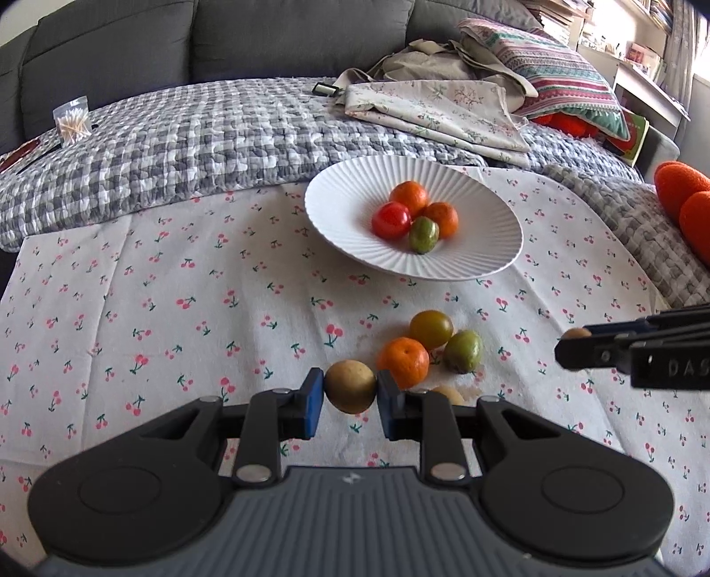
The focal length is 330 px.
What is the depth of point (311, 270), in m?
0.284
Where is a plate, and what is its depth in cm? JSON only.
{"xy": [344, 197], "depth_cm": 33.1}
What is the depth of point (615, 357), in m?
0.120
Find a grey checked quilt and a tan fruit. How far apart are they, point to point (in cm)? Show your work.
Grey checked quilt: at (171, 145), depth ≈ 34.3 cm
Tan fruit: at (351, 385), depth ≈ 13.4 cm
Offset in the image plane ≈ 32.4 cm
Depth offset = 34.3 - 13.4 = 20.9 cm
Distance = sqrt(offset in the image plane^2 + depth offset^2) = sqrt(32.4^2 + 20.9^2) = 38.6 cm
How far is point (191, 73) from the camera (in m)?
0.646
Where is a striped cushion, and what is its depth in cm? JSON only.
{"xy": [568, 84], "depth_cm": 47.6}
